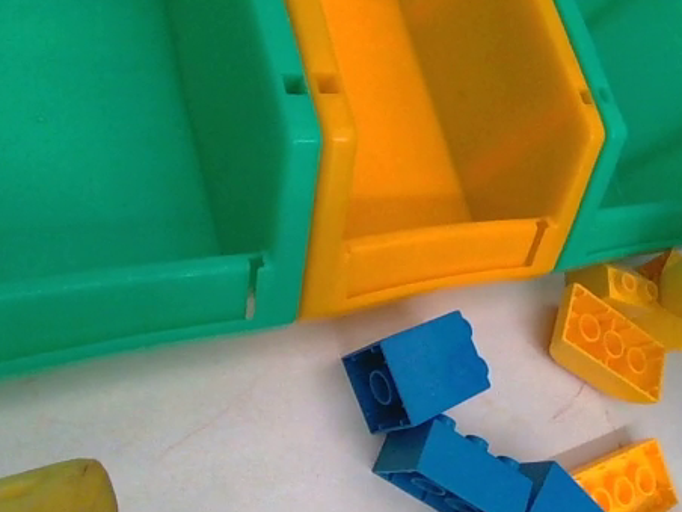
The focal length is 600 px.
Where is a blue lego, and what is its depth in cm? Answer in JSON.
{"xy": [414, 375], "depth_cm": 20.7}
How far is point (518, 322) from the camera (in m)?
0.282
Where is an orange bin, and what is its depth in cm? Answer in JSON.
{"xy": [460, 118], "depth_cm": 27.9}
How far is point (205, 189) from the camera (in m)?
0.220
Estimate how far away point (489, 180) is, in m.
0.269
